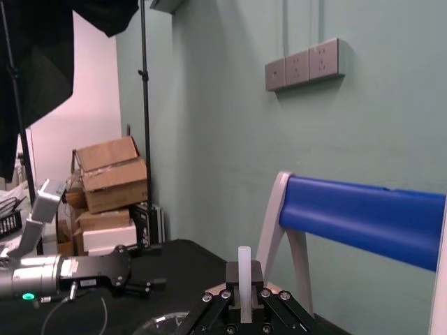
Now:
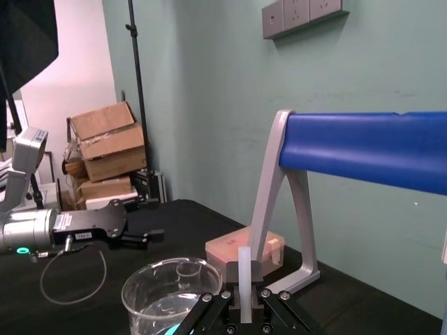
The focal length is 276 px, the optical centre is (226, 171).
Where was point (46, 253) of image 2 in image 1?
[49, 298]
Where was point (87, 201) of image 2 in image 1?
[85, 233]
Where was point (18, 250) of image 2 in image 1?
[24, 296]
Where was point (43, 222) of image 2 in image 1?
[51, 269]
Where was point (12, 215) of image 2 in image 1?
[22, 260]
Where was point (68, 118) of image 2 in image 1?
[74, 150]
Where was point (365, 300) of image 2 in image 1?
out of view
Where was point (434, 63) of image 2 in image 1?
[423, 126]
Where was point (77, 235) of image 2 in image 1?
[82, 282]
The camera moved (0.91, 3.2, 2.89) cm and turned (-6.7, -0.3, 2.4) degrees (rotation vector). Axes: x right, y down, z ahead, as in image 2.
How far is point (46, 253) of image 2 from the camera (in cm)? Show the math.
In image 1: (49, 298)
Lens distortion: small
Corrected for the turn = (49, 298) rotated by (6.7, 0.3, -2.4) degrees = (64, 267)
Disparity in x = 64 - 46 = 18 px
Pixels from centre = 64 - 226 = -162 px
Depth = (focal length * move right - pixels from centre * move ahead) / disparity = (276 * 0.91 - (-162) * 2.89) / 18 = (251.16 - (-468.18)) / 18 = 719.34 / 18 = 40.0 cm
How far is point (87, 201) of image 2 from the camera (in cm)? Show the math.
In image 1: (85, 233)
Lens distortion: small
Corrected for the turn = (85, 233) rotated by (6.7, 0.3, -2.4) degrees = (92, 205)
Disparity in x = 92 - 87 = 5 px, too small to triangulate
Depth: about 164.5 cm
